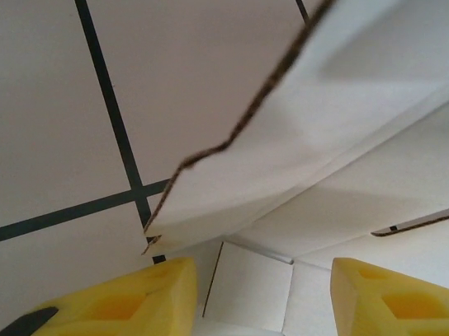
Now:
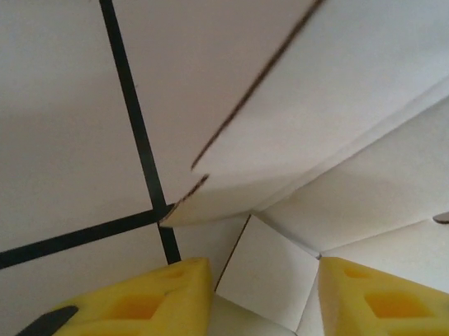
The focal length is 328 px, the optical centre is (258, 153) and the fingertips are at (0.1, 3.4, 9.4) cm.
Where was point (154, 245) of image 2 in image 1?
[133, 227]
